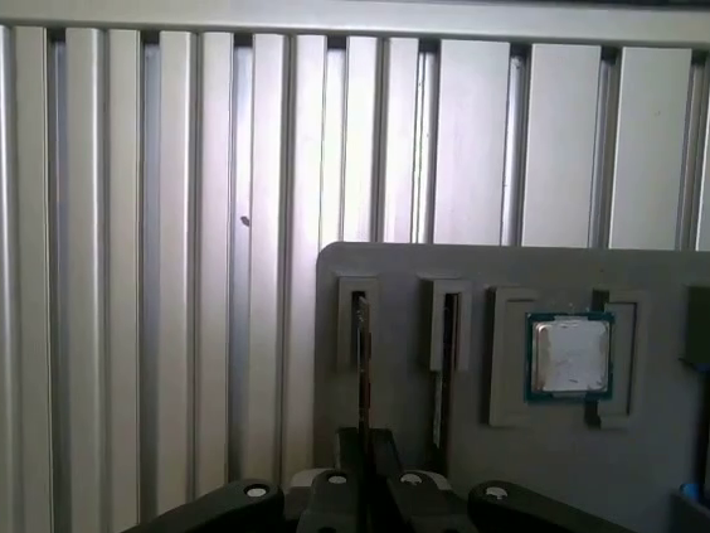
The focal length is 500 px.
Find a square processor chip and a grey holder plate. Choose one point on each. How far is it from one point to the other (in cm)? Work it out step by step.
Square processor chip: pixel (568, 366), depth ≈ 20.0 cm
Grey holder plate: pixel (612, 456), depth ≈ 21.6 cm
Difference across the image ≈ 5.0 cm
Depth difference = 21.6 − 20.0 = 1.6 cm
Distance = √(difference across the image² + depth difference²) = √(5.0² + 1.6²) = 5.2 cm
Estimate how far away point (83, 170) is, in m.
0.211
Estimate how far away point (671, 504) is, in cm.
21.8
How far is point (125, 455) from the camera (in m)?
0.221
